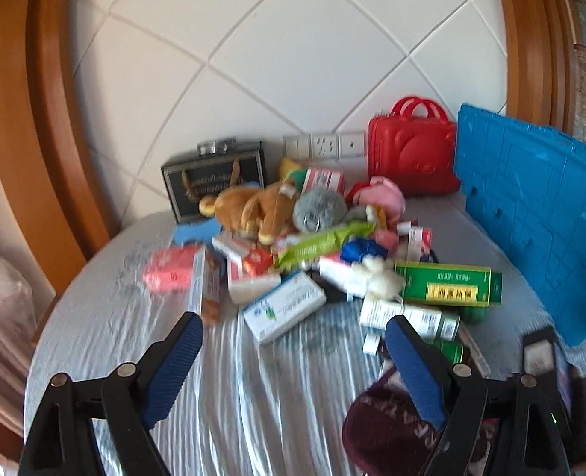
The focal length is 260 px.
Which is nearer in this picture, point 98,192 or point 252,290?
point 252,290

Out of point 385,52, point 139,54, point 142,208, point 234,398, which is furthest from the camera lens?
point 142,208

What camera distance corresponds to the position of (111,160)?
65.1 centimetres

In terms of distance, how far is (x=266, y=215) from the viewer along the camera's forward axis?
1.368 ft

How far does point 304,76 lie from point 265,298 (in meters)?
0.591

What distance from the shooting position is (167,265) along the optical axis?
0.451 meters

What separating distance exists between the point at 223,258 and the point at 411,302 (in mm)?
328

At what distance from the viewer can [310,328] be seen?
1.255 feet

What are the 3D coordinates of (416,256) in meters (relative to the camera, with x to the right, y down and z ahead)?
(0.203, 0.030, 0.399)

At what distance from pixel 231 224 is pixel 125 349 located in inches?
11.66

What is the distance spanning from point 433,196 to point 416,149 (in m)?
0.174

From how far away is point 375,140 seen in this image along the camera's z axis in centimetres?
65.6

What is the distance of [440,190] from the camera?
0.695 meters

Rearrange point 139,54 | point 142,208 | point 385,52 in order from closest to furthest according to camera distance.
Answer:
point 139,54 → point 385,52 → point 142,208

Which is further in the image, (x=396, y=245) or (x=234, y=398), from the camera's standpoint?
(x=396, y=245)

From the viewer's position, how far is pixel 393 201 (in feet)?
1.574

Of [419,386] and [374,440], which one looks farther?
[374,440]

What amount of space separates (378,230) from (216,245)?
0.285m

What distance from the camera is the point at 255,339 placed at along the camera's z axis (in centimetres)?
37.1

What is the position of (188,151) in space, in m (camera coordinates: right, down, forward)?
(-0.293, -0.245, 0.670)

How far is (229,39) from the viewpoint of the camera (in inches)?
21.22

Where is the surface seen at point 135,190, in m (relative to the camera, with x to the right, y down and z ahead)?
(-0.502, -0.154, 0.721)

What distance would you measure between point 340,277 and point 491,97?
971 mm
